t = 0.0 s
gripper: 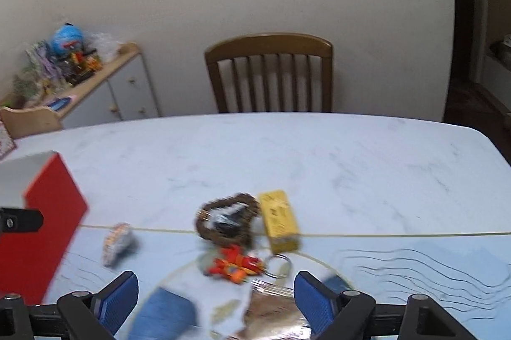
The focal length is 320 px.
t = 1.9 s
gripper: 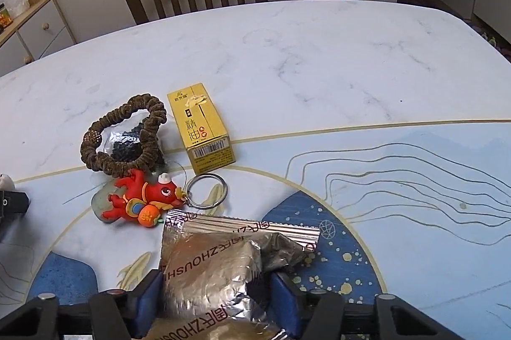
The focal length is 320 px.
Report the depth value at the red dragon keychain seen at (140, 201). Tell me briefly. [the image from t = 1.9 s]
Close to 20.2 cm.
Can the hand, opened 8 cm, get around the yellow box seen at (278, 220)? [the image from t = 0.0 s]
Yes.
